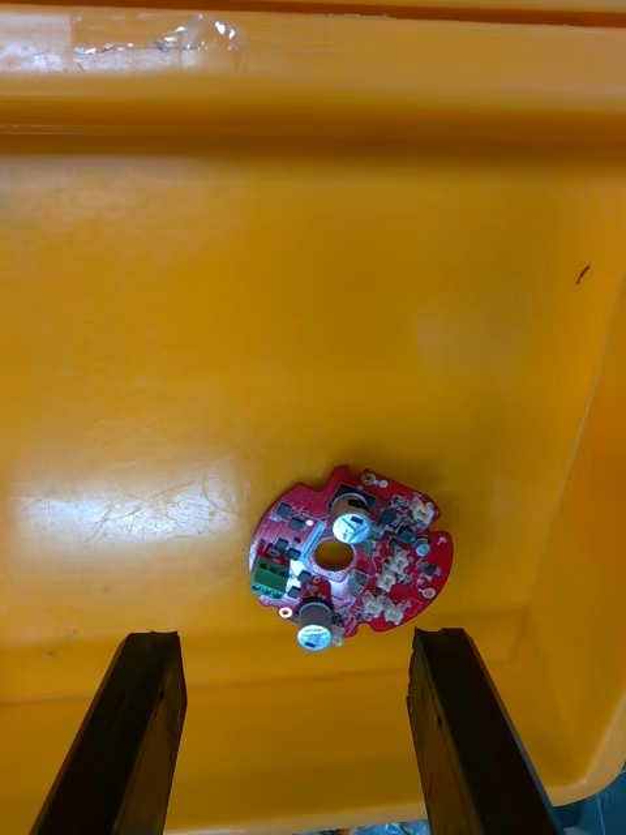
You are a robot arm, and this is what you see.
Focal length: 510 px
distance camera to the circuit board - 8.8 inches
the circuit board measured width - 3.4 inches
